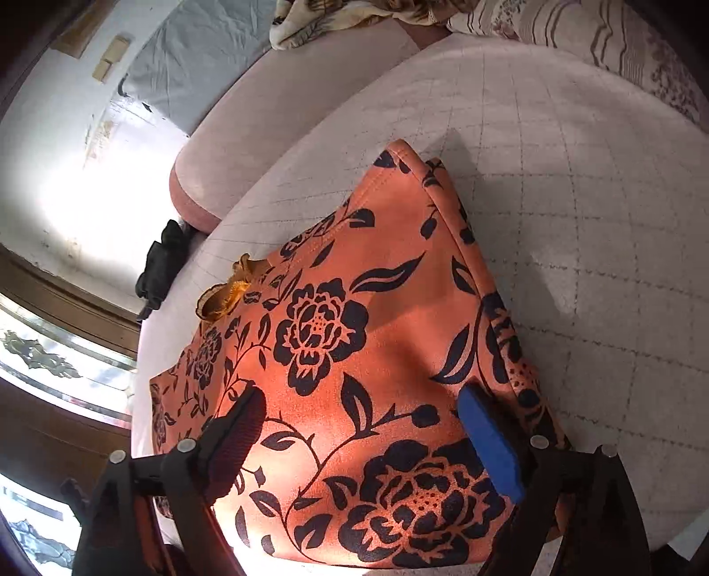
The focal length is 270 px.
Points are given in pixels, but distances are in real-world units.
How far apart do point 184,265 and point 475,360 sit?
2.454 feet

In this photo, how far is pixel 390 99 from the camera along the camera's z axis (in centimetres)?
29.0

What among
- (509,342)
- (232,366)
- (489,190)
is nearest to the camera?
(509,342)

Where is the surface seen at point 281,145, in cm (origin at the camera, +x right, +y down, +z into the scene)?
(-16.8, -35.7, 49.0)

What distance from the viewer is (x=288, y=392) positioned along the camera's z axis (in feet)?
0.503

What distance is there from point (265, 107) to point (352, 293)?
0.538 metres

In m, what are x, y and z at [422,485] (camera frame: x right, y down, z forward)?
(0.025, 0.070, 0.091)

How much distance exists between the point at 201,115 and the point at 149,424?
766 millimetres

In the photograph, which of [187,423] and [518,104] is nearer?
[518,104]

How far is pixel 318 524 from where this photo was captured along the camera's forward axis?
0.101 meters

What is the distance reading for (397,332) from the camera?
12.4 cm

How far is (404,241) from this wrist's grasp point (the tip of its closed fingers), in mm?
79

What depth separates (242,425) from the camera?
0.088 metres

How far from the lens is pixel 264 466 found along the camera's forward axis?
0.438 feet

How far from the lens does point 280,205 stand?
341mm

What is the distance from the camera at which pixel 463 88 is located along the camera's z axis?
20.8 centimetres

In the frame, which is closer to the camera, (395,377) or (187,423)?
(395,377)

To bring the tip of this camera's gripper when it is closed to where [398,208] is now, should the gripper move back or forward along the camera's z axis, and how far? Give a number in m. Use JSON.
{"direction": "forward", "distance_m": 0.026}

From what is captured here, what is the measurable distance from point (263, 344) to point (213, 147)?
0.556 meters

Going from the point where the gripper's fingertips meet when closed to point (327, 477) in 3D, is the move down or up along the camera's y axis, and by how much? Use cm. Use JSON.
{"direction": "down", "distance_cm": 4.3}

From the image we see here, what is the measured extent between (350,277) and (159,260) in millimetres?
698

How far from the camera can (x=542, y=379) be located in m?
0.098

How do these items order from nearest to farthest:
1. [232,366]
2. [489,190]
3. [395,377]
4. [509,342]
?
1. [509,342]
2. [395,377]
3. [489,190]
4. [232,366]

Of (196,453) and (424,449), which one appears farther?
(424,449)

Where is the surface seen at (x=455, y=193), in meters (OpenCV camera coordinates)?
(0.058, -0.070, 0.145)

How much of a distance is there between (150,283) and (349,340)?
0.746m

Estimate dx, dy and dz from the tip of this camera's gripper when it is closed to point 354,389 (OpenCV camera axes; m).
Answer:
(-0.003, 0.001, -0.003)
